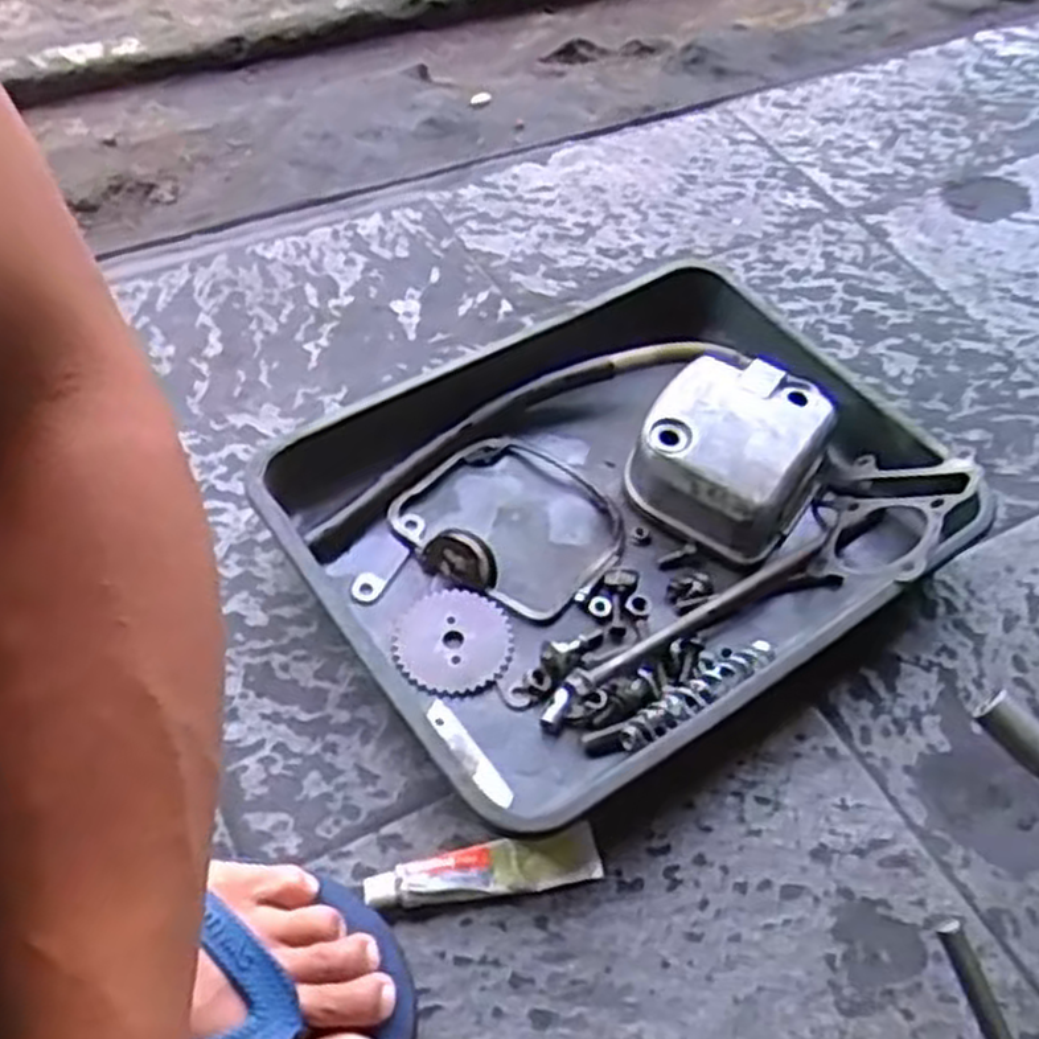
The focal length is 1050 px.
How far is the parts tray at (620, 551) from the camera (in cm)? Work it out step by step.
Edge pixels: (368, 673), (827, 358)
Real size ≈ 32.2 cm
Size in the image = √((827 - 368)² + (673 - 358)²) = 557 px
Depth = focal length × real size / size in the image = 1050 × 32.2 / 557 = 60.7 cm
